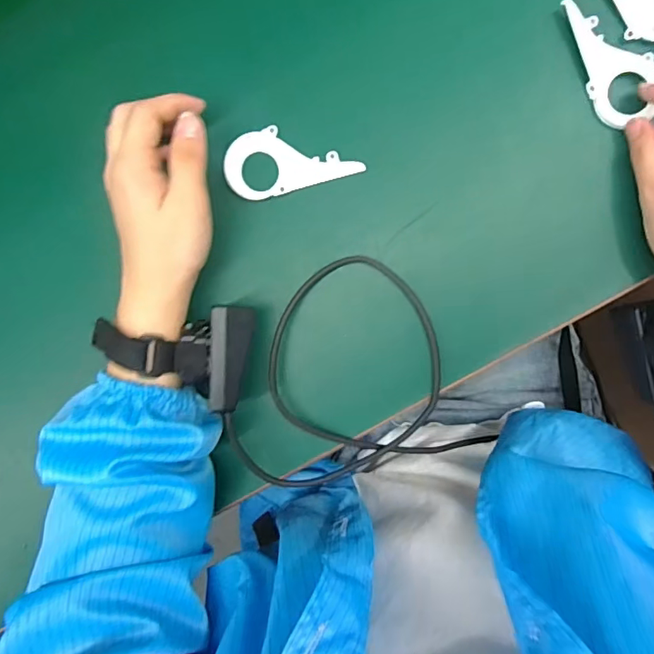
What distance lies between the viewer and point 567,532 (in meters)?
0.241

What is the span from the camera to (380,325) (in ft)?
1.203

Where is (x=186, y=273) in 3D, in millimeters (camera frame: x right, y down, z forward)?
(-89, -34, 323)

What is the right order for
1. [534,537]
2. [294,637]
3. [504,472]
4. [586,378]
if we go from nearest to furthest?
[294,637]
[534,537]
[504,472]
[586,378]

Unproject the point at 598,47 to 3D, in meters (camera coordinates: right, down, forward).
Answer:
(0.181, -0.186, 0.316)

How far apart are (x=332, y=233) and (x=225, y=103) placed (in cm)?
12.7

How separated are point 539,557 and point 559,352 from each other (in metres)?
0.266

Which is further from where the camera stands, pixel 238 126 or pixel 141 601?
pixel 238 126

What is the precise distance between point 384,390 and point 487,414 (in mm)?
126

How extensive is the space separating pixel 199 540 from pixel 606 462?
302 millimetres

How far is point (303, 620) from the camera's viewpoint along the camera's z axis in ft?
0.767

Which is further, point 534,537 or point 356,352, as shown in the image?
point 356,352

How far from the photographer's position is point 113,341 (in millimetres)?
321

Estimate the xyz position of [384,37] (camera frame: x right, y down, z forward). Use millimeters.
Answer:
(40, -202, 341)

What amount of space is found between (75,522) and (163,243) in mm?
178

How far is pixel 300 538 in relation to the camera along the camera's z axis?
0.334 meters

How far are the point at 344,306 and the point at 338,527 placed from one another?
15.1 centimetres

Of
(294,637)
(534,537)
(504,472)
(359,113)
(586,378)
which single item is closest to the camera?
(294,637)

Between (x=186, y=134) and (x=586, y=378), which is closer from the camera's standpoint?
(x=186, y=134)

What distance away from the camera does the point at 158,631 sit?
307 mm

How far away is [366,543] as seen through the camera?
0.302 meters

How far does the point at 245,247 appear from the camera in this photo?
1.164 ft

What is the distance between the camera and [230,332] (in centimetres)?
32.9
